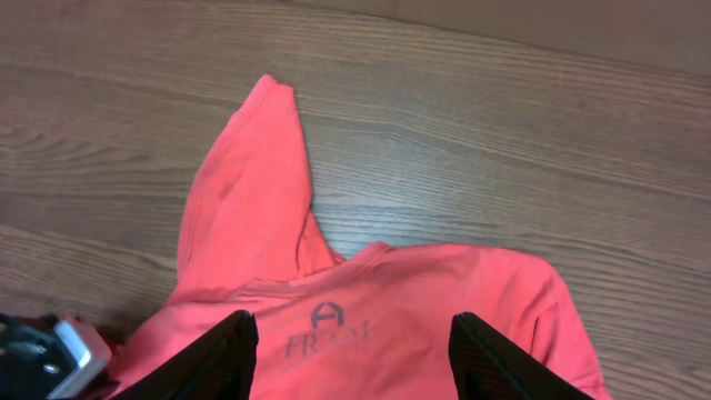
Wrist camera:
Q: Find the real distance, not the image one, between point (204, 208) and point (141, 270).
A: 10.5 cm
Q: Give me the direct distance from point (381, 143) to point (407, 345).
A: 24.3 cm
Q: Would point (407, 345) be more than 68 cm from the camera in this shot?
A: nope
Q: 100 cm: is point (141, 270) farther than that from the camera?
A: nope
Q: Estimate the distance between the camera and point (376, 327).
A: 40.6 cm
Q: How far into the scene is point (381, 143), counting from the camera?
A: 46.2 cm
